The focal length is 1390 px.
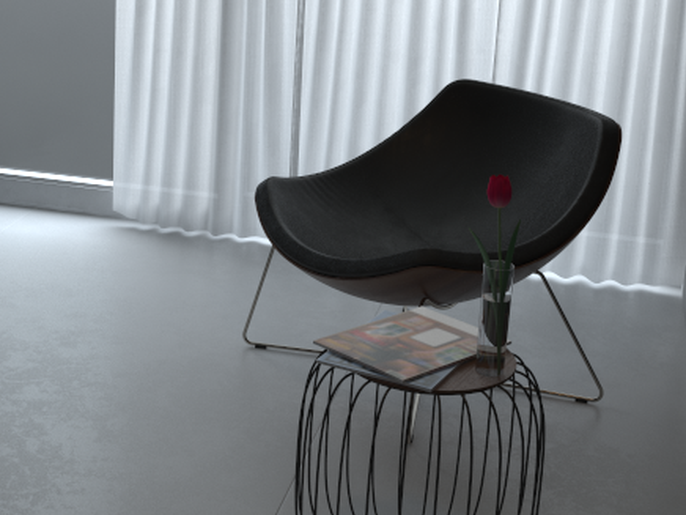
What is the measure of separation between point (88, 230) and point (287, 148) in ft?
2.36

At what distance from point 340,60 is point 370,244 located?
0.91 m

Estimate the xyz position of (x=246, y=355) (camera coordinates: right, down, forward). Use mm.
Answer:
(-254, 253, 3650)

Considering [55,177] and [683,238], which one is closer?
[683,238]

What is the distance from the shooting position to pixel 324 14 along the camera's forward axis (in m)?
4.25

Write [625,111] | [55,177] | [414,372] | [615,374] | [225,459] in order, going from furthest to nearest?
1. [55,177]
2. [625,111]
3. [615,374]
4. [225,459]
5. [414,372]

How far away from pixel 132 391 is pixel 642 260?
5.75ft

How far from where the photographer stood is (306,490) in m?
2.98

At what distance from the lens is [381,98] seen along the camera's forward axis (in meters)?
4.32

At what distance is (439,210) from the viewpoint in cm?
372

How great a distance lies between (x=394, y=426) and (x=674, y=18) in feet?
5.15

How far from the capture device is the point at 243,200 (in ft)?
14.8

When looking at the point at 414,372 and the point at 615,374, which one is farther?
the point at 615,374

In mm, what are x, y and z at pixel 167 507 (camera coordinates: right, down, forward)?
(-359, 508, 2863)

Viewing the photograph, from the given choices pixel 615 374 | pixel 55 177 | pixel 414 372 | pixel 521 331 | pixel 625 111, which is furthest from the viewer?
pixel 55 177

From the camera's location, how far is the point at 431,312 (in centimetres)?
275

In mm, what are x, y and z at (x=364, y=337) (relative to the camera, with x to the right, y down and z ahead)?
(37, 147, 2603)

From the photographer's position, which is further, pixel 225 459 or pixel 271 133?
pixel 271 133

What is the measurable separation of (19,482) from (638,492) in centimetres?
132

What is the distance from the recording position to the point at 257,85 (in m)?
4.42

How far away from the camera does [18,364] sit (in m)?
3.48

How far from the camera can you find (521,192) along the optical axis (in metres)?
3.64

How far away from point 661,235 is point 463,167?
84 centimetres
